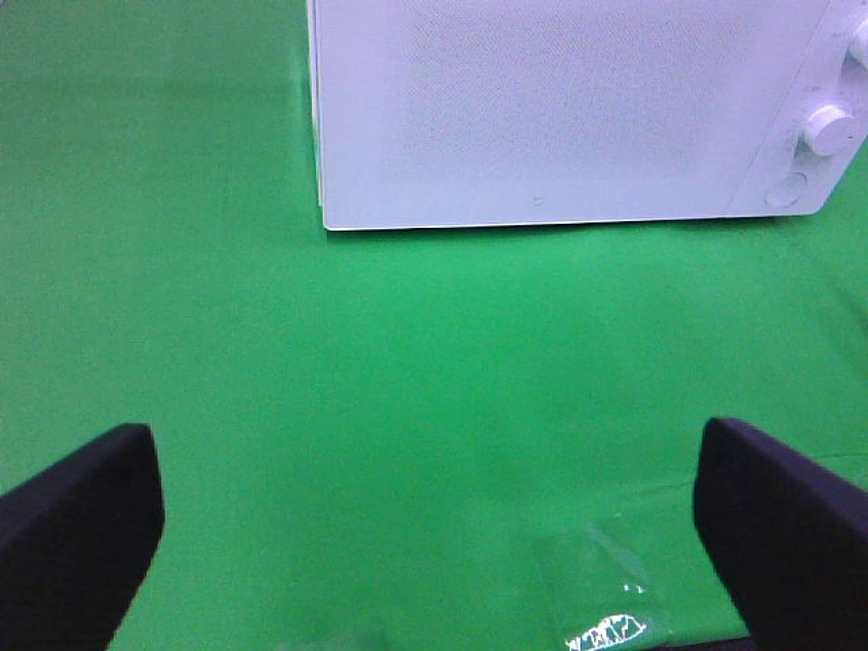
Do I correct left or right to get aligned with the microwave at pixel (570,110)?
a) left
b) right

b

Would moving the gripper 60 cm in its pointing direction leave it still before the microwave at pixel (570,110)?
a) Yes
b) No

b

